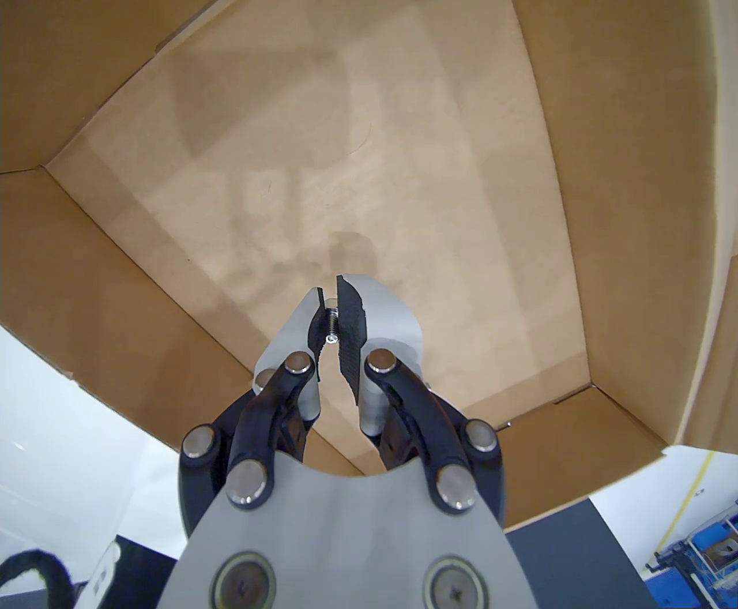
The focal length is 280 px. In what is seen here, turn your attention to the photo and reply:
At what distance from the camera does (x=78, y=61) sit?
3.08 inches

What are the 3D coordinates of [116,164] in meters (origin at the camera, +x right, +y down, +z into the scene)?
(-0.103, -0.056, 0.115)

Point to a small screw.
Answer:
(331,323)

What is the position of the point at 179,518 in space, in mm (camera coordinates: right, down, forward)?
(-175, 222, 264)

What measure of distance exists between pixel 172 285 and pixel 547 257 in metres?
0.205

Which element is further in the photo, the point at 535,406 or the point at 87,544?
the point at 87,544

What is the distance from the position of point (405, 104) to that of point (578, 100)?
70mm

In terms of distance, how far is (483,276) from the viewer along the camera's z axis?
0.157 m

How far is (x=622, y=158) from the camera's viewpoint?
10.0 centimetres

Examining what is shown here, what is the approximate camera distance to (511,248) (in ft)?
0.495

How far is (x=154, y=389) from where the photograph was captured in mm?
112

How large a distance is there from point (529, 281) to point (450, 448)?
135 mm

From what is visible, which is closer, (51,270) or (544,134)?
(51,270)

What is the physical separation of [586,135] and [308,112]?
118 millimetres

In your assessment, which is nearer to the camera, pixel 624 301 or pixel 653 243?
pixel 653 243

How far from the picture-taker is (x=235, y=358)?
16.5 cm

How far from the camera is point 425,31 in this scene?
104 mm

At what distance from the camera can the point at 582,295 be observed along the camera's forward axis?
0.547ft
